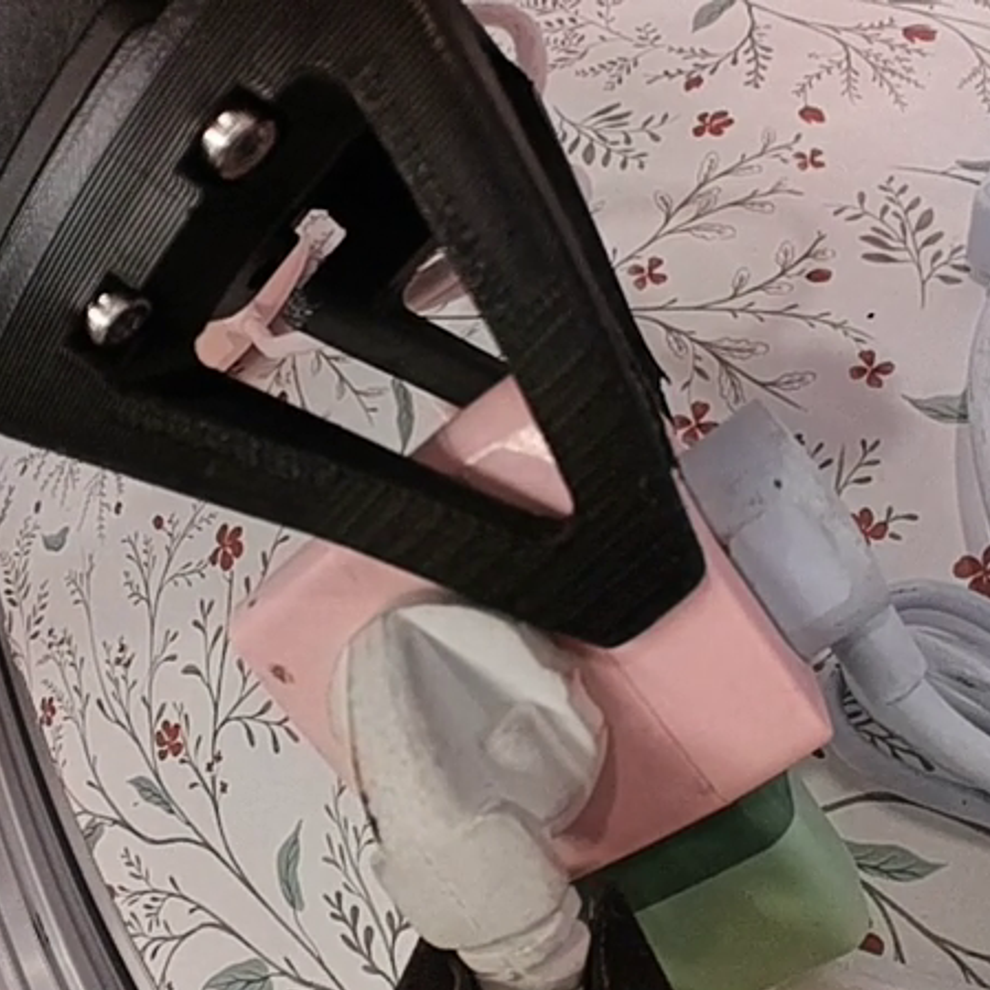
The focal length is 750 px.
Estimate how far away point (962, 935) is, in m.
0.135
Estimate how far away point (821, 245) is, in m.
0.218
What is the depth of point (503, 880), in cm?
6.6
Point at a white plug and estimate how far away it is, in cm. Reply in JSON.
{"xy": [783, 530], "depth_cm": 9.0}
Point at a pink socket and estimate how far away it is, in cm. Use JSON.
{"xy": [695, 695], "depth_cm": 8.4}
